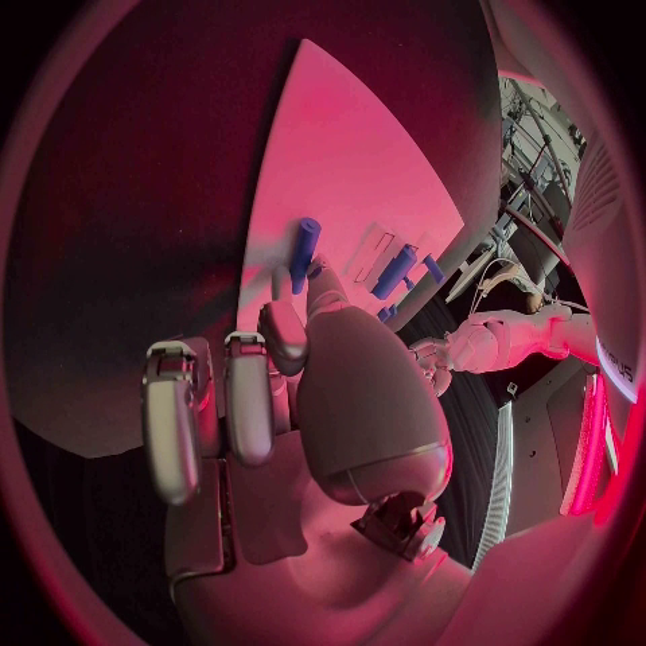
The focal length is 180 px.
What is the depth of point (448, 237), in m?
0.282
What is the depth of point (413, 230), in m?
0.197
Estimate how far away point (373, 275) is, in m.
0.197
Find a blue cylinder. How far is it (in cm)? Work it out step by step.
Pixel: (397, 268)
Edges: (376, 295), (413, 250)
Size in pixels = sqrt((413 - 376)^2 + (295 - 250)^2) = 58 px
Real size: about 6.0 cm
Distance = focal length * real size / size in pixels = 180 * 6.0 / 58 = 18.6 cm
